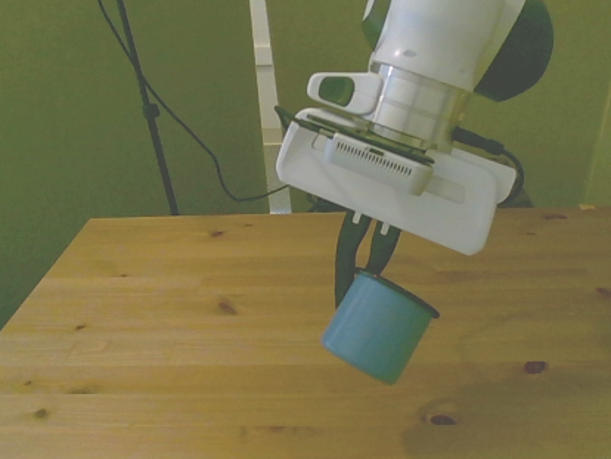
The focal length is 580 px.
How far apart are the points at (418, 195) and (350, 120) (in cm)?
8.5
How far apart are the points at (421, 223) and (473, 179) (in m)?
0.057
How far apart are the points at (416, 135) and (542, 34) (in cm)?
17.2
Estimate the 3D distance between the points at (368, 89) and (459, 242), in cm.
14.7
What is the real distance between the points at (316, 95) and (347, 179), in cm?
7.6
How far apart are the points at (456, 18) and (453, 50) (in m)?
0.023
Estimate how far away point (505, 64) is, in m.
0.533
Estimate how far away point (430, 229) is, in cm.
49.7
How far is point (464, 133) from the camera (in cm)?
48.6
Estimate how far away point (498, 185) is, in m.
0.475
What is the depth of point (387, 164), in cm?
50.0
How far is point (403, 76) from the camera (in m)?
0.453
